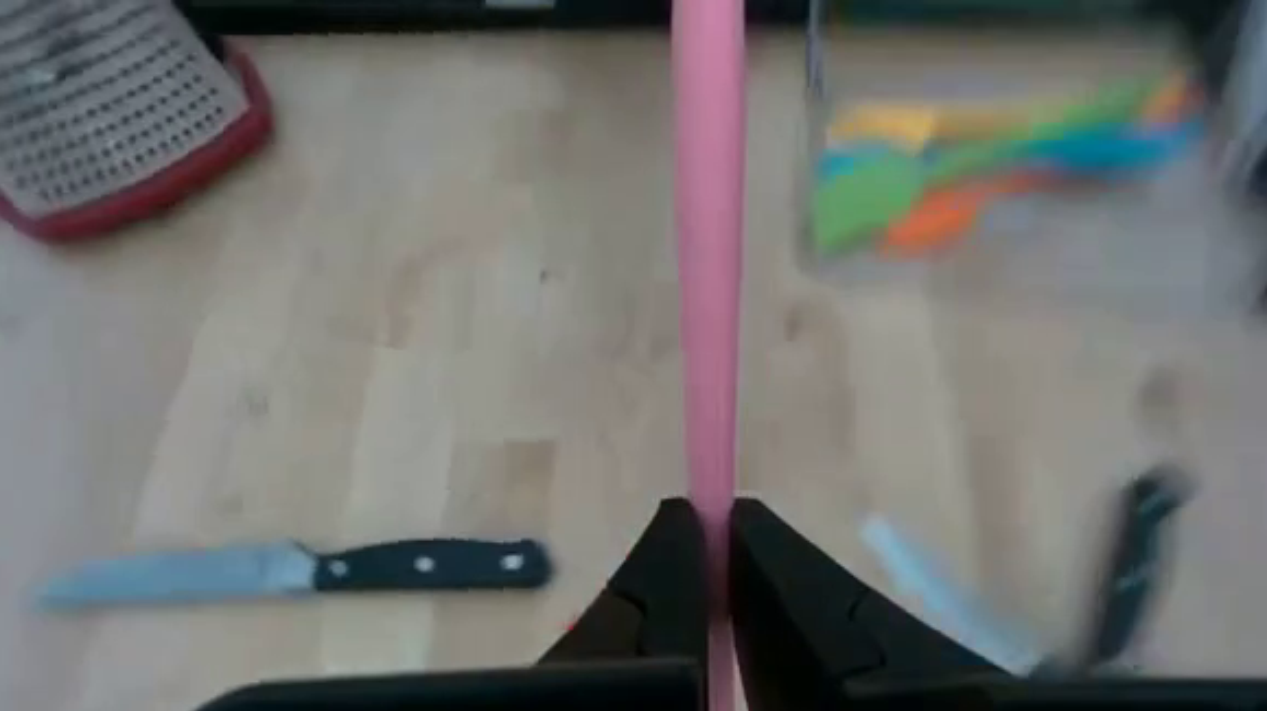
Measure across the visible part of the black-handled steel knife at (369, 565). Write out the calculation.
Actual span ≈ 21.5 cm
Edges: (54, 580), (548, 558)
Span in pixels = sqrt((548 - 54)^2 + (580 - 558)^2) = 494 px
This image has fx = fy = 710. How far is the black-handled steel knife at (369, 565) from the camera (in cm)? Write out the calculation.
Depth = focal length * actual span / span in pixels = 710 * 21.5 / 494 = 30.9 cm
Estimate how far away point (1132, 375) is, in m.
0.339
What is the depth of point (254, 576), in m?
0.295
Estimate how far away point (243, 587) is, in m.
0.294
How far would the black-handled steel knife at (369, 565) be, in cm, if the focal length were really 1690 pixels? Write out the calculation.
Depth = focal length * actual span / span in pixels = 1690 * 21.5 / 494 = 73.6 cm
